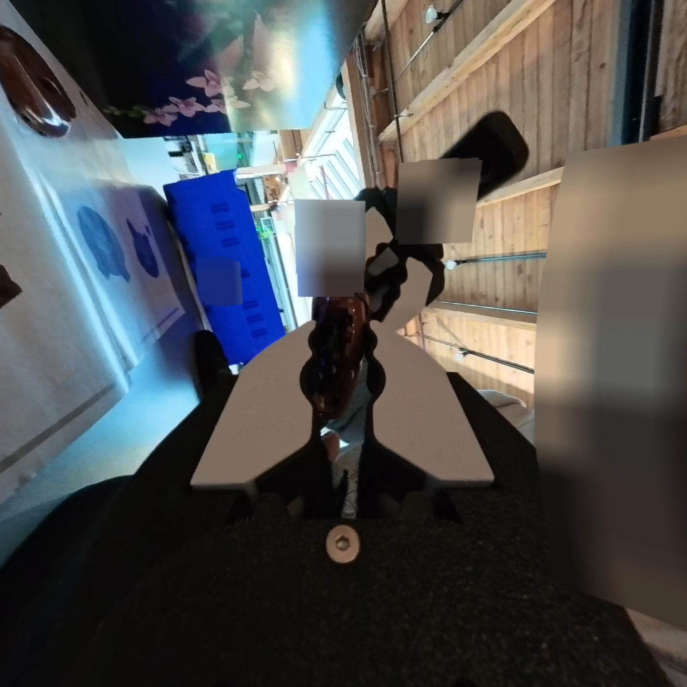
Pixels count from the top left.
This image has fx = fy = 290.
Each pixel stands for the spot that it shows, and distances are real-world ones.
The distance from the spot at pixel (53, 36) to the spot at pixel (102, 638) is 27.3 cm.
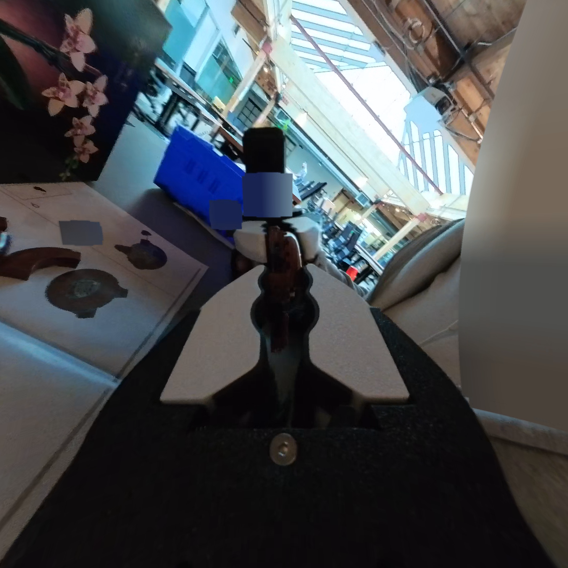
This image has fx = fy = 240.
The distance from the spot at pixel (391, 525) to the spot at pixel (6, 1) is 27.6 cm.
